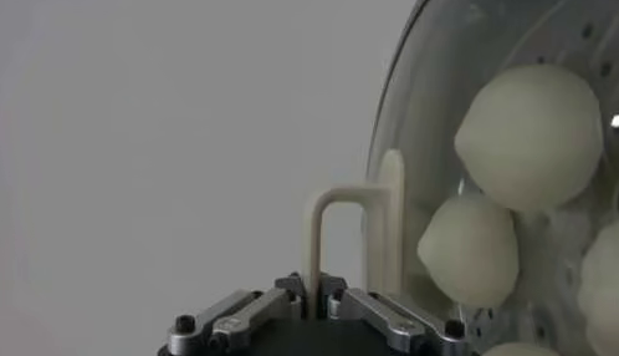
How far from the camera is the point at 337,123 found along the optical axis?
52.0 centimetres

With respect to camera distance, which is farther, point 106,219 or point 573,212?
point 106,219

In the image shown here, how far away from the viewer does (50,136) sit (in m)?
0.47

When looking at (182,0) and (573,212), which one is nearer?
(573,212)

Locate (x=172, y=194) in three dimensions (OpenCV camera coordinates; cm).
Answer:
(-17.2, 2.1, 50.3)

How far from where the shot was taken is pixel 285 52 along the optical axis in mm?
497

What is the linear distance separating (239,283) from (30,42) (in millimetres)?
378

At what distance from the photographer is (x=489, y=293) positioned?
0.26 m

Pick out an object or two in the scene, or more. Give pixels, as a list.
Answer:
- glass cover (440, 98)

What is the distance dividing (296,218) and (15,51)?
0.39 meters

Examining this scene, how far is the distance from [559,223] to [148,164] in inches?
16.89

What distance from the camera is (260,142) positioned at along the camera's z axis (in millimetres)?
514

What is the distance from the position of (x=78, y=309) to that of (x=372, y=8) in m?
0.52

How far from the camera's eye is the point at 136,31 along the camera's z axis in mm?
475

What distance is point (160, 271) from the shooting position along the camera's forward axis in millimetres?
502

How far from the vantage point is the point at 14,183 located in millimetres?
467

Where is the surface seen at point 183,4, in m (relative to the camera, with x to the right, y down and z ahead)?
(-0.151, -0.206, 0.480)
